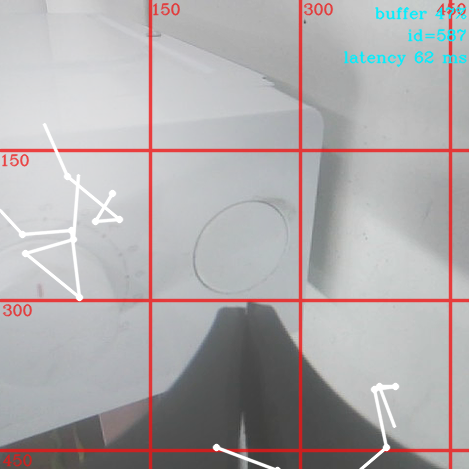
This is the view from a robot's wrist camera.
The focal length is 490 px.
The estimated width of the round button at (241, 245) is 1.4 inches.
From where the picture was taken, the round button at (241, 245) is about 6.7 inches away.
